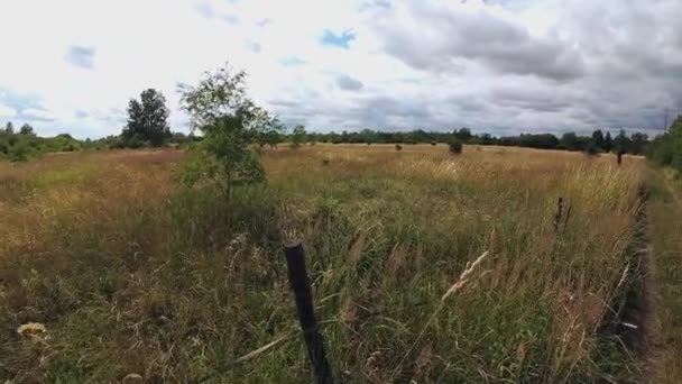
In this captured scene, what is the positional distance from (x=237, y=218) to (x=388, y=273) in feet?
8.01

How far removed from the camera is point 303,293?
294 cm

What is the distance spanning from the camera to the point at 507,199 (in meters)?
9.44

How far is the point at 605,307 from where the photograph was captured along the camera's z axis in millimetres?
4848

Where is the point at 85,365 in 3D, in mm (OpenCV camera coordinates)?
(-2020, 1372, 3783)

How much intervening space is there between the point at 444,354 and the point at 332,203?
11.4ft

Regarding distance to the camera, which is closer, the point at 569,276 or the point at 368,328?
the point at 368,328

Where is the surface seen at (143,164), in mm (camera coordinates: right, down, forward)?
(-6177, -857, 14914)

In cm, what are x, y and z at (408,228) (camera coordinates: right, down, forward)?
(89, 48, 624)

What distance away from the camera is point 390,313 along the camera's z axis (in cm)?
426

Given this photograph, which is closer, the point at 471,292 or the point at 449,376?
the point at 449,376

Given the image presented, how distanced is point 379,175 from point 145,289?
30.5ft

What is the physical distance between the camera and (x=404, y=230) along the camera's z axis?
6.20 meters

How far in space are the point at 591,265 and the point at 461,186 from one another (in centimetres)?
586

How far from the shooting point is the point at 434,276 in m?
5.09

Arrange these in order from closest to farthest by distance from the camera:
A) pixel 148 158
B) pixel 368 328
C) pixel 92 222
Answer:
pixel 368 328 < pixel 92 222 < pixel 148 158

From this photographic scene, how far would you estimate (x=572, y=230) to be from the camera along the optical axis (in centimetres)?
702

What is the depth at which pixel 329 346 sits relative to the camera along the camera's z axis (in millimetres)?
3725

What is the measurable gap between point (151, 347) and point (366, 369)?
1847mm

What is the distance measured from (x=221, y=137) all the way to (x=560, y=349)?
16.0 ft

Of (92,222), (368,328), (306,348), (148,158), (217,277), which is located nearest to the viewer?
(306,348)

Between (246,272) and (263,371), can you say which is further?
(246,272)

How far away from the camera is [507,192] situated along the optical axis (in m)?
10.4
